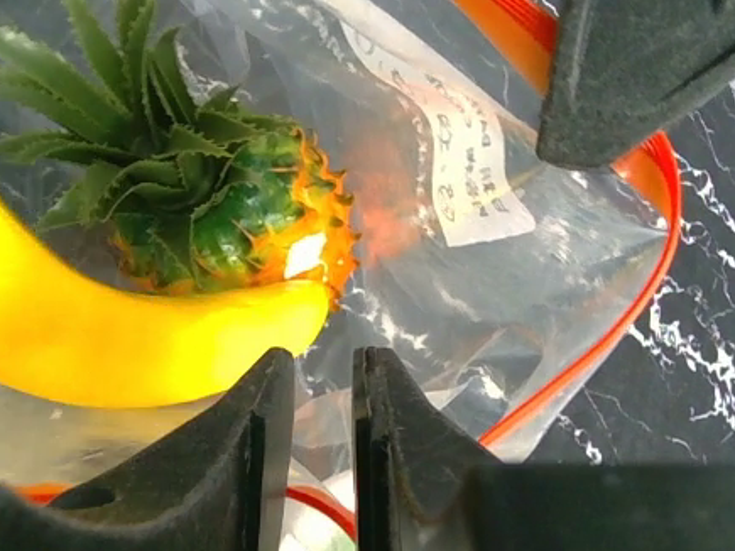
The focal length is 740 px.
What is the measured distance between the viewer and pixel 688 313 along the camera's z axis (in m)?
0.635

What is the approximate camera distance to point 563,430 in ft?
1.751

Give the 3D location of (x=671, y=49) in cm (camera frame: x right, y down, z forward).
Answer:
(4.9, -3.6, 11.7)

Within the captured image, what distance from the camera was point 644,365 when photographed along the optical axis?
595 millimetres

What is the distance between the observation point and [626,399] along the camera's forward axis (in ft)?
1.897

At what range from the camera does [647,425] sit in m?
0.595

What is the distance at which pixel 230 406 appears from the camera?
11.7cm

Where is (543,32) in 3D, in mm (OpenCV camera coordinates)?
(31, -43, 129)

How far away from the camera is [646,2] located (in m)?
0.115

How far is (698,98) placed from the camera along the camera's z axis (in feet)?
0.391

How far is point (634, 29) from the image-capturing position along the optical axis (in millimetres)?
117

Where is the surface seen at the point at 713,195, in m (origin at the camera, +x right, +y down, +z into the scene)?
(0.314, -0.073, 0.665)
